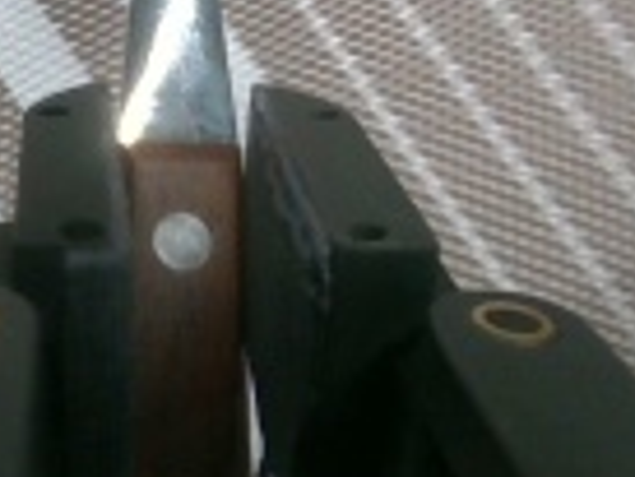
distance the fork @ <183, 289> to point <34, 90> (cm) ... 6.0
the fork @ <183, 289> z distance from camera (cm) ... 9.9
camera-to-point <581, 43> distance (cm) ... 16.7
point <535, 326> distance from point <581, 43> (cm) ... 9.3
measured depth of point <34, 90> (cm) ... 14.4
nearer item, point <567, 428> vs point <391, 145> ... point <567, 428>
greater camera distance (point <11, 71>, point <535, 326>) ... point <11, 71>
